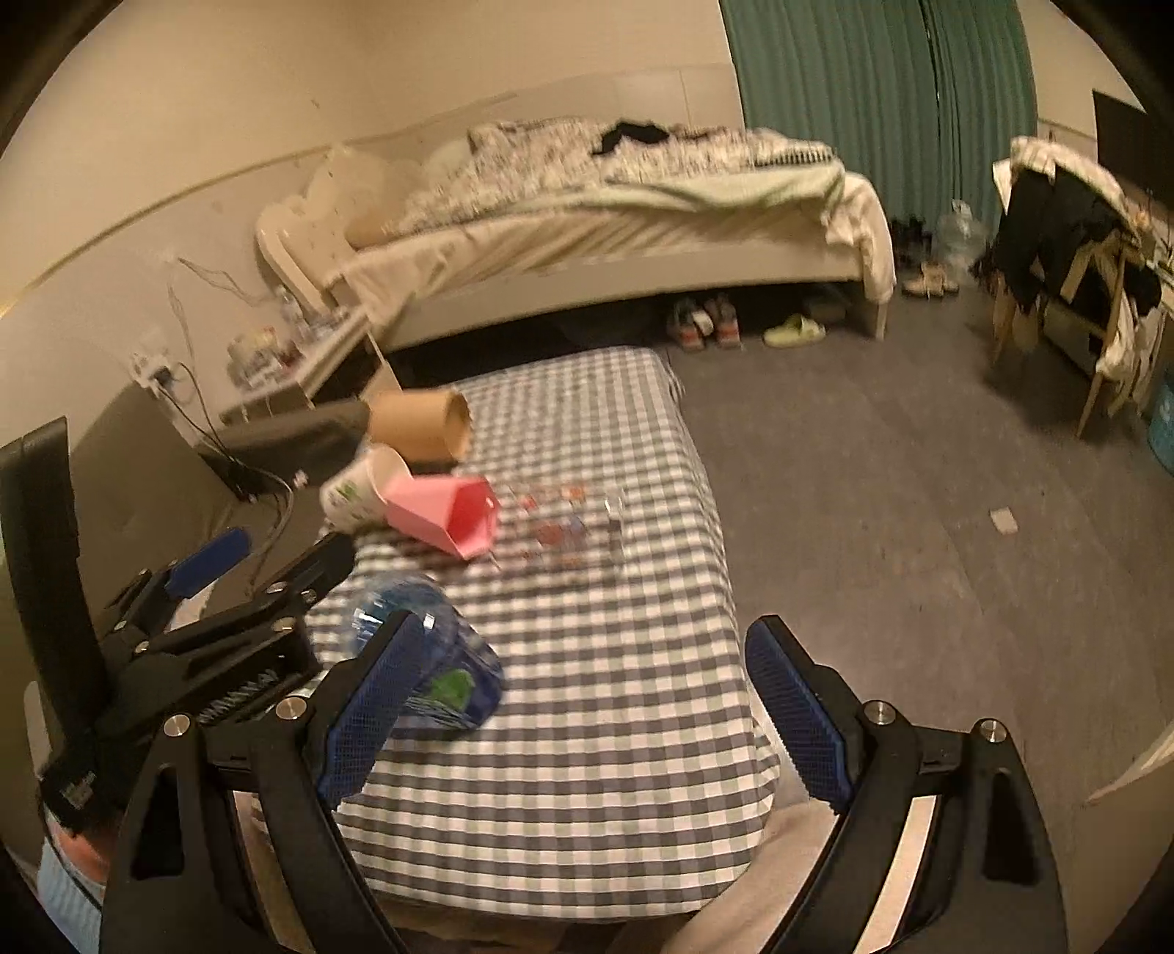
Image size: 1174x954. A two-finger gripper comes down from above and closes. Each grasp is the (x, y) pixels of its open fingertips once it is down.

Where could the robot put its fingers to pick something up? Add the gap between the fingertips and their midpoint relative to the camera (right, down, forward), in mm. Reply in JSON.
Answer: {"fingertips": [[522, 521], [633, 539]], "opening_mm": 89, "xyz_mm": [-8, 27, 332]}

